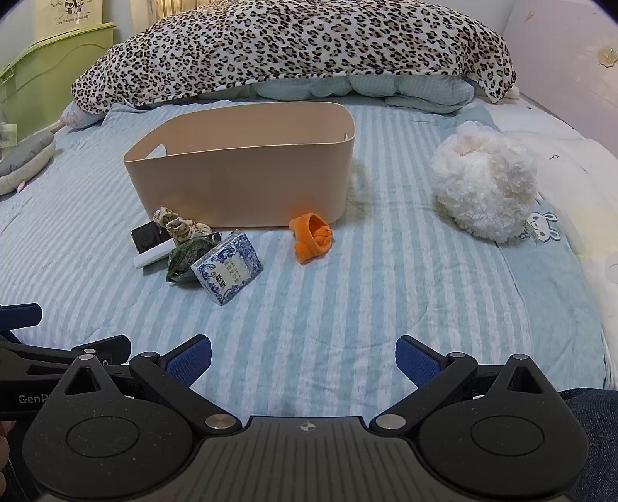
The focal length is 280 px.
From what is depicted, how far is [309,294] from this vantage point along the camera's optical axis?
298 mm

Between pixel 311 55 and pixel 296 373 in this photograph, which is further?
pixel 311 55

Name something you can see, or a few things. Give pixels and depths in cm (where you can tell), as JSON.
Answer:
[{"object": "leopard-print blanket", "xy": [293, 50], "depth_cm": 63.0}, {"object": "grey plush", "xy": [23, 162]}, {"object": "white fluffy toy", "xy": [484, 181], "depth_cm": 31.5}, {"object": "green packet", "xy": [185, 258], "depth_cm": 27.7}, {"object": "blue-and-white patterned box", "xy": [228, 270], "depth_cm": 28.3}, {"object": "white bar", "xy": [154, 254], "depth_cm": 30.4}]

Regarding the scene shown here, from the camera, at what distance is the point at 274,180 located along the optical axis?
0.993 ft

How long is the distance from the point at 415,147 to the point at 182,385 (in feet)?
2.017

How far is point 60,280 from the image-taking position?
30.7 centimetres

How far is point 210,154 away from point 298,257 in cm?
14.9

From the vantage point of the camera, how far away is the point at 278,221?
1.150 ft

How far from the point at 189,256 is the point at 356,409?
217 millimetres

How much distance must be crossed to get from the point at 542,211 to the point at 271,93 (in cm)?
78.7

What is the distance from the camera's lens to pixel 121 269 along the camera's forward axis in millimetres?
320

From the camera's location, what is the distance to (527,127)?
0.543m

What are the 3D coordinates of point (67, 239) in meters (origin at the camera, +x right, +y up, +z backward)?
(-0.406, 0.054, -0.362)

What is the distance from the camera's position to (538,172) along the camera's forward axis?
430 millimetres

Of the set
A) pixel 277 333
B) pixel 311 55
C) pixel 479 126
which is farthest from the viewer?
pixel 311 55

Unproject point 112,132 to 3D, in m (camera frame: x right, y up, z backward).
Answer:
(-0.622, 0.445, -0.685)

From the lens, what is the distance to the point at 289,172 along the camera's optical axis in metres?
0.295

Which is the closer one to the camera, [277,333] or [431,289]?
[277,333]
